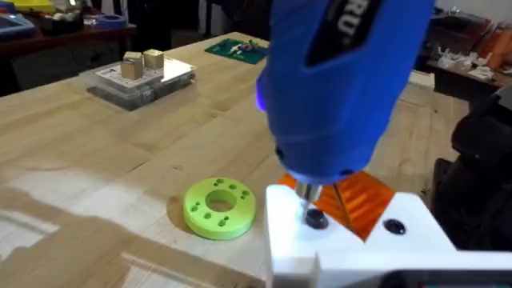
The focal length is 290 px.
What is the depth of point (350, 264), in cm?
7.2
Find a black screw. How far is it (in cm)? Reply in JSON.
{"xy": [394, 225], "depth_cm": 9.1}
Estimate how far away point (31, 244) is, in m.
0.297
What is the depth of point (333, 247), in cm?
8.5
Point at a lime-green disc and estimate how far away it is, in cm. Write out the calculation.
Position in the image: (219, 225)
Endpoints: (183, 208), (255, 208)
Size in pixels = 255 - 183 = 72 px
Physical size ~ 8.5 cm
Distance = focal length * physical size / size in pixels = 290 * 8.5 / 72 = 34.2 cm
